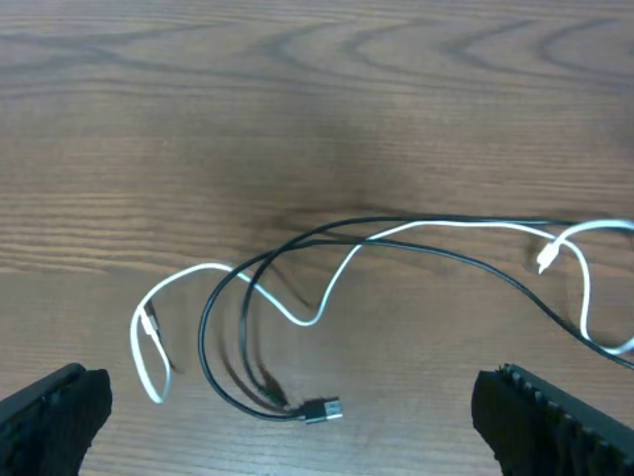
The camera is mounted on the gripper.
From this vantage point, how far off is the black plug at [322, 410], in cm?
34.7 centimeters
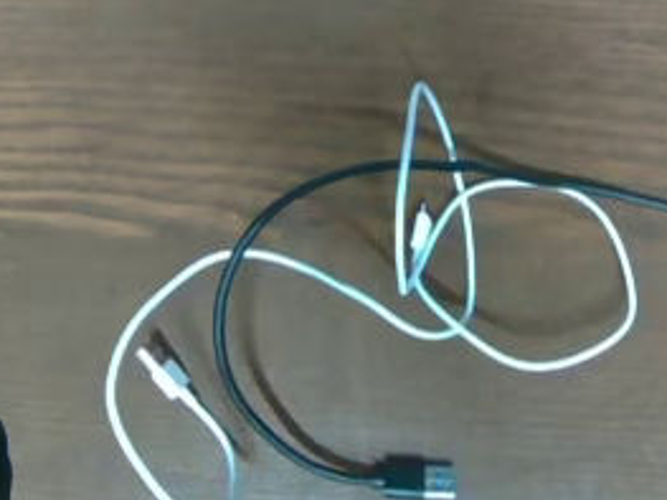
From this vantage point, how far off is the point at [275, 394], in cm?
37.3 centimeters
